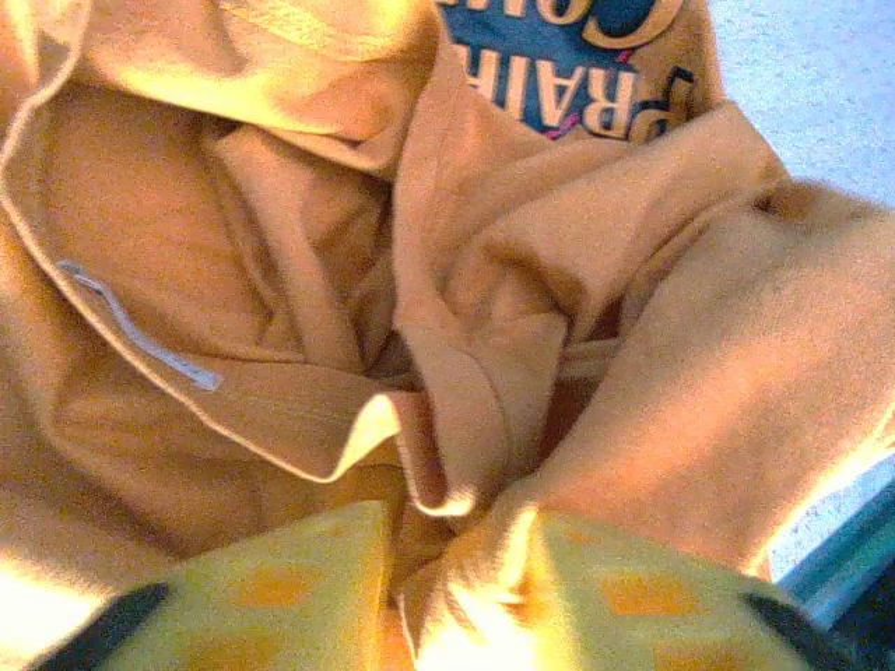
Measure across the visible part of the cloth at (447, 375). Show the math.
Actual span ≈ 14.9 cm
Endpoints: (447, 34), (447, 631)
Span in the image = 631 − 34 = 597 px
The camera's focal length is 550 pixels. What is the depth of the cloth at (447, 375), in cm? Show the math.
Distance from the camera = focal length × actual span / span in the image = 550 × 14.9 / 597 = 13.7 cm
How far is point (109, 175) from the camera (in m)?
0.142
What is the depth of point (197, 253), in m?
0.149
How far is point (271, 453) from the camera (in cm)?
13.1
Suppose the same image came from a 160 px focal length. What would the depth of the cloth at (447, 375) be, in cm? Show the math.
Distance from the camera = focal length × actual span / span in the image = 160 × 14.9 / 597 = 4.0 cm
